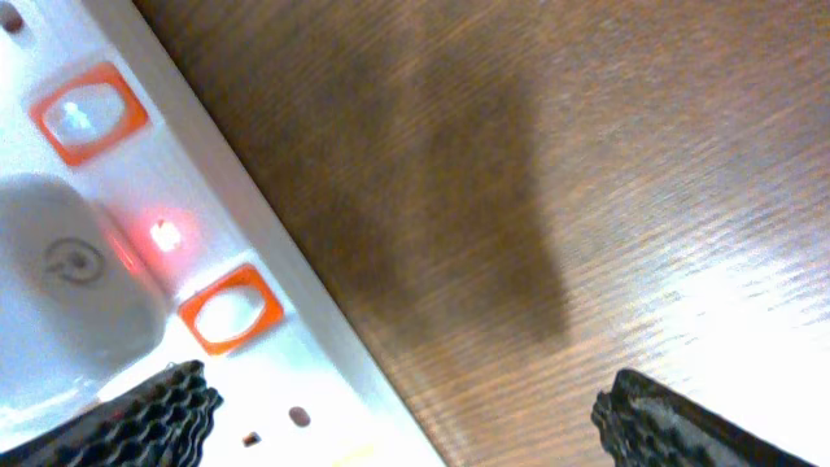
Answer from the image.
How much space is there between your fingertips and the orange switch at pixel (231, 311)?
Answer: About 46 millimetres straight-line.
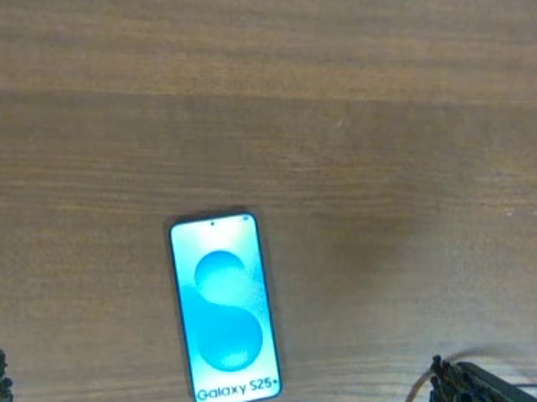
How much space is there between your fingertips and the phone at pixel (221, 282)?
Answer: About 299 millimetres straight-line.
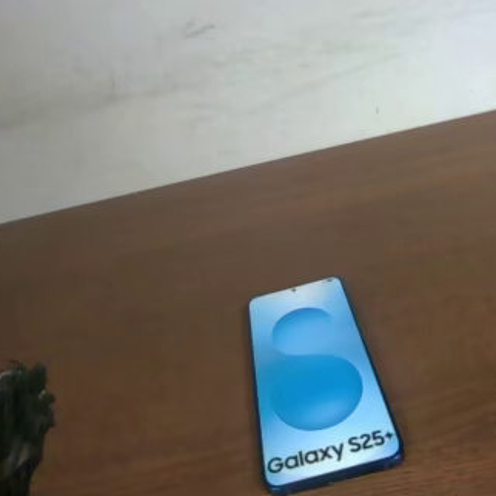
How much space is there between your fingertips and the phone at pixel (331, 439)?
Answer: About 199 millimetres straight-line.
